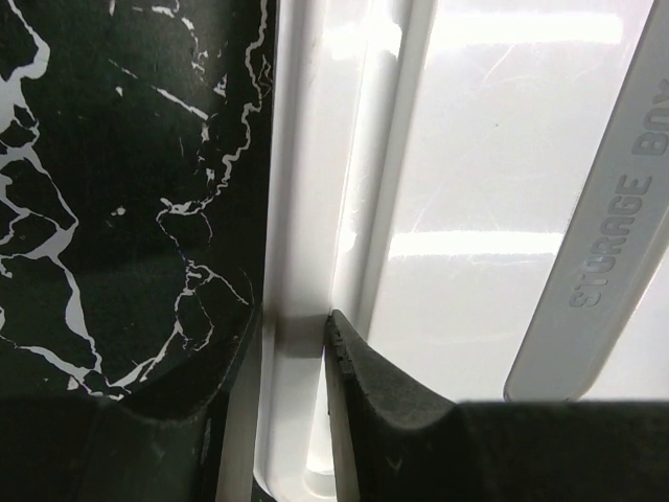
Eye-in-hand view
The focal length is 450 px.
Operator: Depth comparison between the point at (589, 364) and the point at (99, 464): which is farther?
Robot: point at (589, 364)
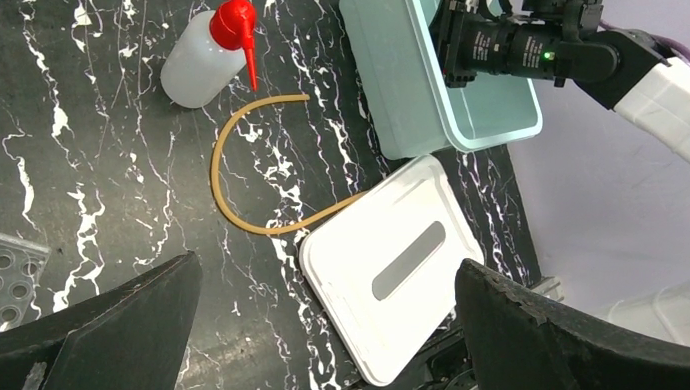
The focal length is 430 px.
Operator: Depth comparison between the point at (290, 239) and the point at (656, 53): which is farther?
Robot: point at (290, 239)
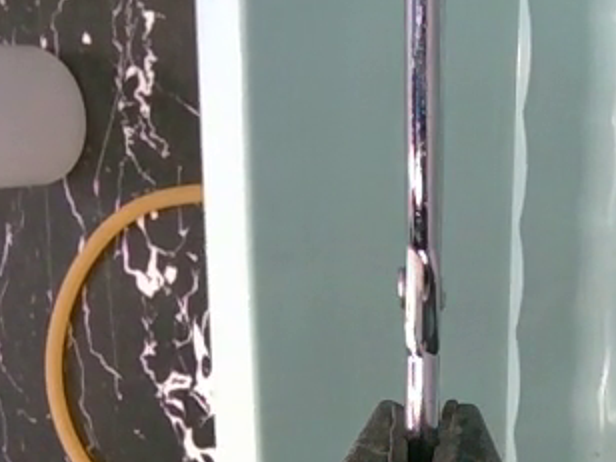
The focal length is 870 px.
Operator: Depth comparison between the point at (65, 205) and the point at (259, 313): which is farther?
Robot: point at (65, 205)
